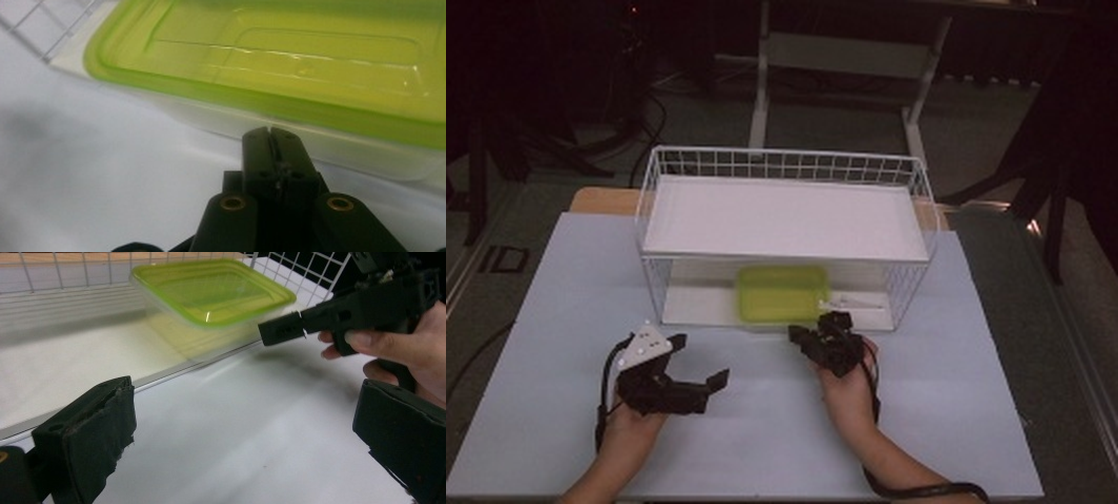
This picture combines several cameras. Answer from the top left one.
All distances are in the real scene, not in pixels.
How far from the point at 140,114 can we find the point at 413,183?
0.502 feet

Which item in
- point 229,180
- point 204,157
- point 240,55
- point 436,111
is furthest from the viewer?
point 240,55

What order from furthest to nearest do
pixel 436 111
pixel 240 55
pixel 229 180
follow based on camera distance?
pixel 240 55 > pixel 436 111 > pixel 229 180

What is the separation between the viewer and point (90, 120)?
0.694ft

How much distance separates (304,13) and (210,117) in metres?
0.087

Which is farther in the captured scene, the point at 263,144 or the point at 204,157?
the point at 204,157

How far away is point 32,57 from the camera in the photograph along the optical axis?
0.956ft

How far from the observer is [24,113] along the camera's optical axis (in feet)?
0.803

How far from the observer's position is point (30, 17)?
34.2 centimetres

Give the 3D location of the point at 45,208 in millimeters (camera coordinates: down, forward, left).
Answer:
(48, 181, 102)

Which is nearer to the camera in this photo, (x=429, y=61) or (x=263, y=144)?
(x=263, y=144)

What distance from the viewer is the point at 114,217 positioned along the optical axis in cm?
16.1

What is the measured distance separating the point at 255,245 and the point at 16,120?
24.7cm

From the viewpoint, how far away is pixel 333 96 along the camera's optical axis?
15.2 cm

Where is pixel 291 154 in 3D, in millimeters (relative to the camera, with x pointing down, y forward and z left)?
(8, 87, -19)

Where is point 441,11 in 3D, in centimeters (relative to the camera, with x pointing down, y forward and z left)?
(-5.6, 14.8, -10.7)

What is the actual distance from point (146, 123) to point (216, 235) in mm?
139

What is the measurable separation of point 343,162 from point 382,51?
67 millimetres

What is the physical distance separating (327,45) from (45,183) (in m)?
0.185

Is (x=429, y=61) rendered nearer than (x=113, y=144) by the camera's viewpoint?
Yes

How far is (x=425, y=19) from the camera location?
0.150 m

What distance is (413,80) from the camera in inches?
4.99

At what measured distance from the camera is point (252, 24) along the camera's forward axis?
194mm
